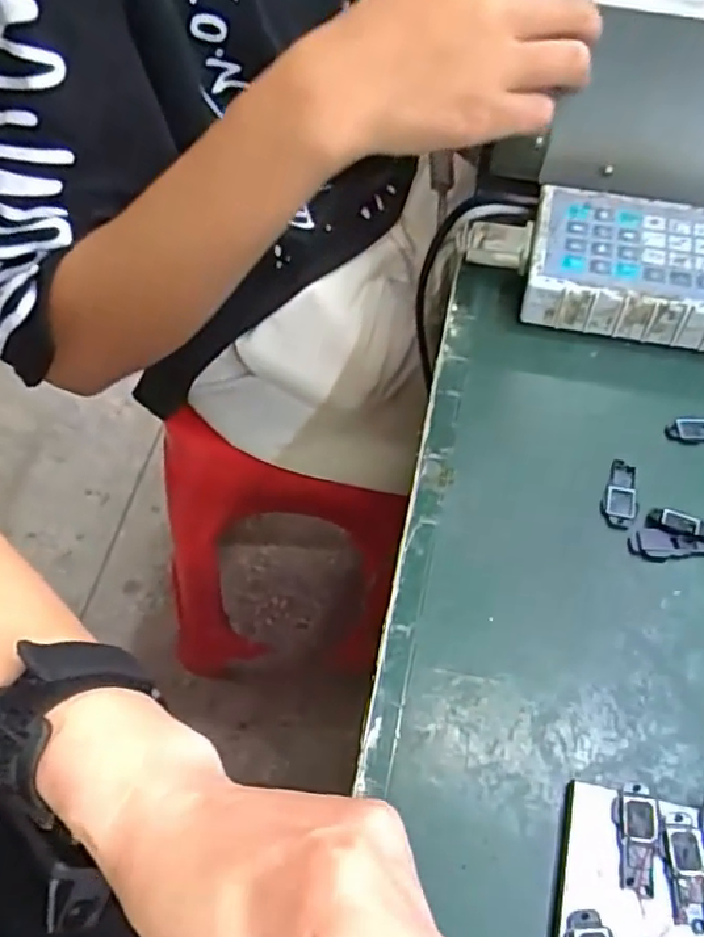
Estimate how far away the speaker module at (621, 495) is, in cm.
36.4
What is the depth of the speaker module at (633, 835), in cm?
27.5
